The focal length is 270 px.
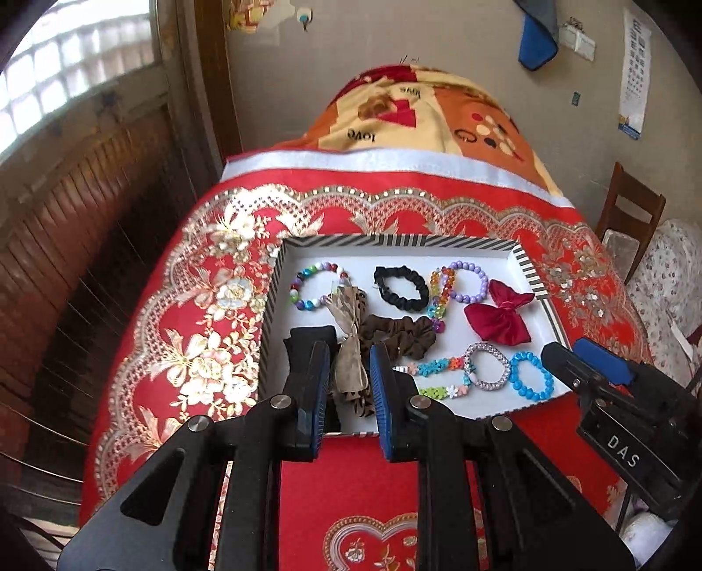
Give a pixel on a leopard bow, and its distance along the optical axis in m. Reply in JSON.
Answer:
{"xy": [349, 351], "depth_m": 0.235}

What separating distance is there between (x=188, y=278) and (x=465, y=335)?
1.190 feet

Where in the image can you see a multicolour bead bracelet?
(316, 286)

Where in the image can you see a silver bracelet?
[487, 373]

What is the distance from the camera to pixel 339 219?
1.247 ft

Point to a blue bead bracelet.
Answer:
(531, 381)

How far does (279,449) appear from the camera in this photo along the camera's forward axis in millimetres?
65

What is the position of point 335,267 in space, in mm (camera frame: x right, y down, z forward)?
(-15, -25, 332)

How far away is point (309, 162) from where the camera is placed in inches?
16.47

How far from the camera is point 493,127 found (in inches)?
18.46

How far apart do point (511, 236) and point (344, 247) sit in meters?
0.282

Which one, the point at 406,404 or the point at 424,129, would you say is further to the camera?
the point at 424,129

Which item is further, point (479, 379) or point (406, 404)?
point (479, 379)

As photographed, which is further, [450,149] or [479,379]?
[450,149]

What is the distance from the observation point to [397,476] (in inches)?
7.55

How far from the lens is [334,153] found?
42.5 cm

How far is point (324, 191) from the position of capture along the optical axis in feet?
1.311

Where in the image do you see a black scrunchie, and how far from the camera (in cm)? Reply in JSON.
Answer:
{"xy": [401, 289], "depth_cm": 32.0}

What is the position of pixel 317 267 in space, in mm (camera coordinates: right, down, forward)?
(-36, -25, 332)

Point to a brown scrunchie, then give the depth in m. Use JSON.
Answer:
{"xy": [394, 333], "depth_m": 0.265}

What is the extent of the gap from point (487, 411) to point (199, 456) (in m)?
0.258

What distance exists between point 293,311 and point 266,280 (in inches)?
2.48

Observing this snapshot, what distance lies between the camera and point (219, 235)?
384mm
